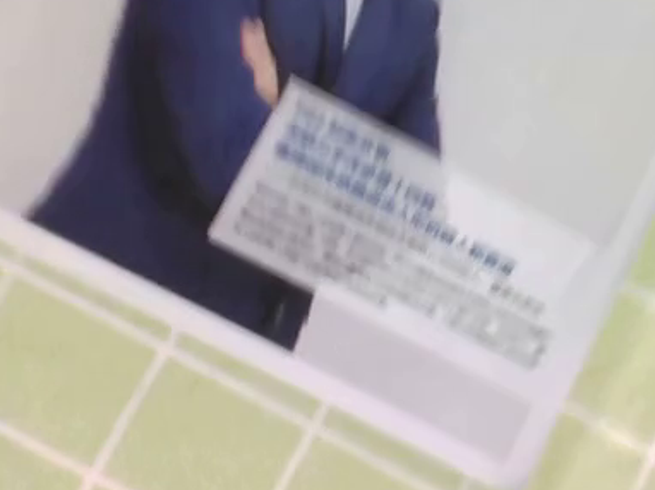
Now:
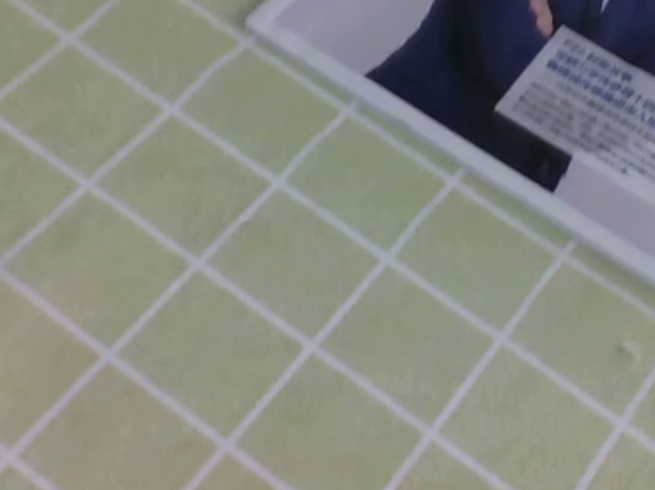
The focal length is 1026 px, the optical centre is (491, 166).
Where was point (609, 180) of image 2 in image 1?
[364, 318]
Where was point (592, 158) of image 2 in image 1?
[341, 289]
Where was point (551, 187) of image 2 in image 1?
[289, 343]
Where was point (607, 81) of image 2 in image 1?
[357, 163]
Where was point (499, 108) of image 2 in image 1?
[215, 233]
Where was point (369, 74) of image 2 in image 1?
[30, 214]
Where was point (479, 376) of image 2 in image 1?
out of view
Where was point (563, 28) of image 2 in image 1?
[292, 83]
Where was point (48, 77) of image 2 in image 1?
out of view
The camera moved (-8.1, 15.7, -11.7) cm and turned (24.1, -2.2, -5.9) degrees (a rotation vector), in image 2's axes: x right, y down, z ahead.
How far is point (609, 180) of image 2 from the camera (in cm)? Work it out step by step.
Same point in image 1: (364, 318)
Lens distortion: small
Without the rotation = (364, 318) rotated by (-24.1, 2.2, 5.9) degrees = (344, 802)
Parallax in y = 802 - 180 = 622 px
Pixels from centre = 802 - 166 = 636 px
Depth = (focal length * move down - pixels from centre * move ahead) / parallax = (1026 * 15.7 - 636 * (-11.7)) / 622 = (16108.2 - (-7441.2)) / 622 = 23549.4 / 622 = 37.9 cm
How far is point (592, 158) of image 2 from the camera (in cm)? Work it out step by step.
Same point in image 1: (341, 289)
Lens distortion: small
Without the rotation = (341, 289) rotated by (-24.1, 2.2, 5.9) degrees = (324, 760)
Parallax in y = 760 - 158 = 602 px
Pixels from centre = 760 - 166 = 594 px
Depth = (focal length * move down - pixels from centre * move ahead) / parallax = (1026 * 15.7 - 594 * (-11.7)) / 602 = (16108.2 - (-6949.8)) / 602 = 23058 / 602 = 38.3 cm
